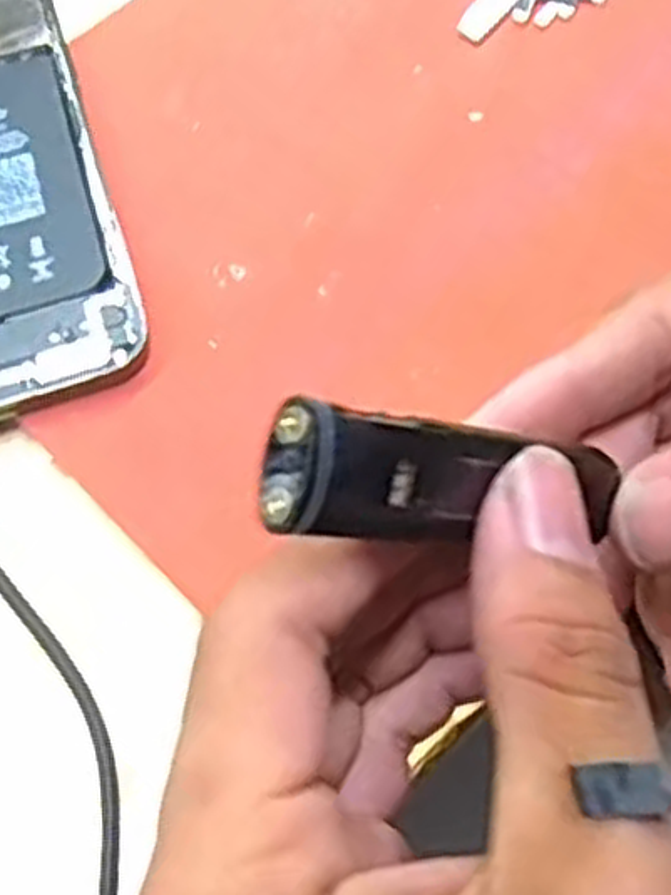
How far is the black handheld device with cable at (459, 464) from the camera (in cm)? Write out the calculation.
Endpoints: (263, 461), (609, 521)
Real size ≈ 5.0 cm
Size in the image = √((609 - 263)² + (521 - 461)²) = 351 px
Focal length ≈ 1140 px
Depth = focal length × real size / size in the image = 1140 × 5.0 / 351 = 16.2 cm
